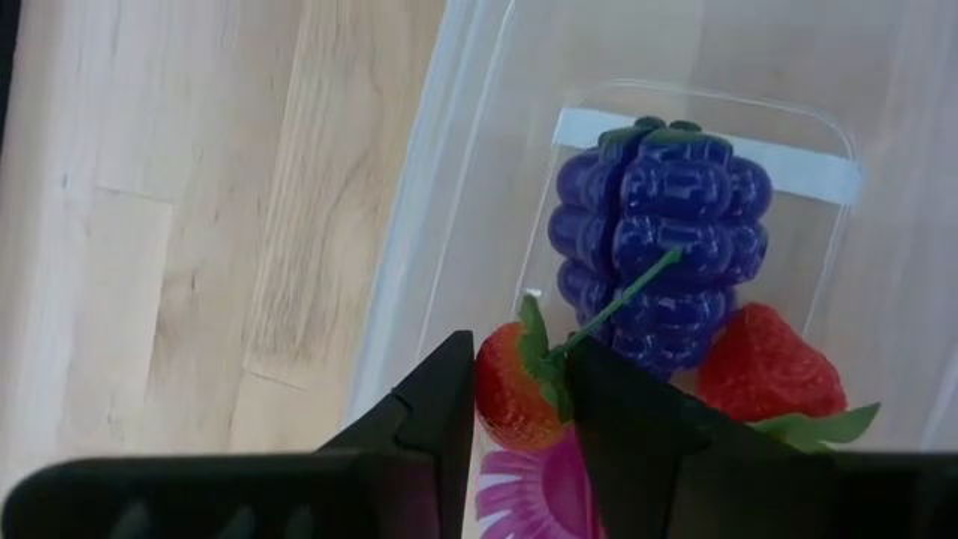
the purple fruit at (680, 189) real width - 11 mm.
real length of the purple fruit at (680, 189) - 21 mm.
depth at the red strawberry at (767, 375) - 103 mm.
